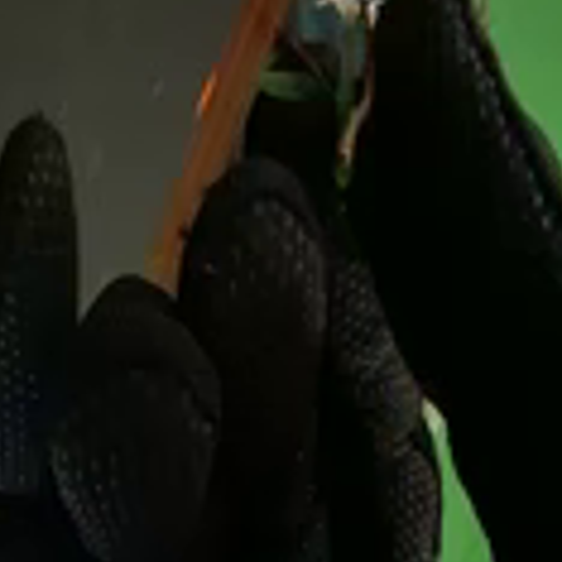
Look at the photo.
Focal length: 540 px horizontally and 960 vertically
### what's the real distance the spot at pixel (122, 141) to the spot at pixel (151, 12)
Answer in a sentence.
I get 3.7 cm.

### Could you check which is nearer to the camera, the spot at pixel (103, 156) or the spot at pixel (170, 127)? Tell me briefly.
The spot at pixel (103, 156), by the look of it.

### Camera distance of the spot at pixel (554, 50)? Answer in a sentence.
I'd say 127.7 cm.

